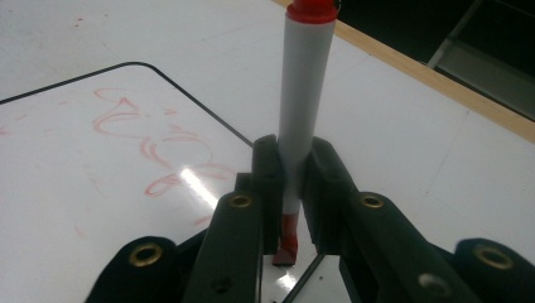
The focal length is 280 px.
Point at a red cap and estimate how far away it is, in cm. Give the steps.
Pixel: (309, 15)
Endpoints: (287, 11), (336, 11)
Size in the image = 336 - 287 = 49 px
Physical size ≈ 1.1 cm
Depth = focal length * physical size / size in the image = 280 * 1.1 / 49 = 6.3 cm
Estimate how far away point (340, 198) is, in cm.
7.6
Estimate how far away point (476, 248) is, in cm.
5.8
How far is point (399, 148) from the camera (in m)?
0.22
